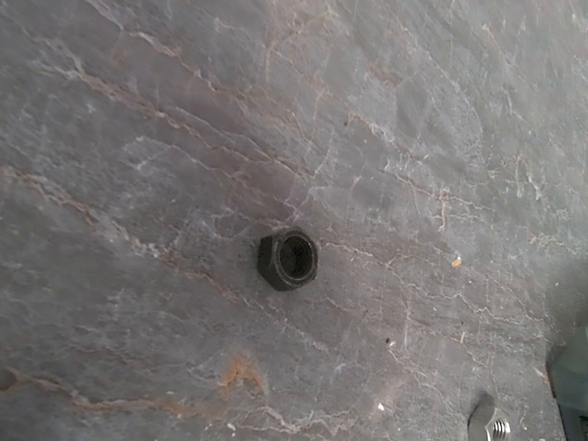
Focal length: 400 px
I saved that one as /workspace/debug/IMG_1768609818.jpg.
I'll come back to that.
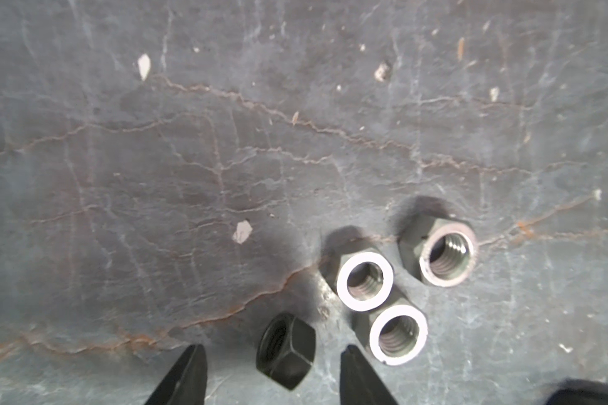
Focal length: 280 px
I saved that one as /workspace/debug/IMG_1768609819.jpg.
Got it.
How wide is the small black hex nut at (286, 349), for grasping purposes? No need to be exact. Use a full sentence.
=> For the small black hex nut at (286, 349), the width is 21 mm.
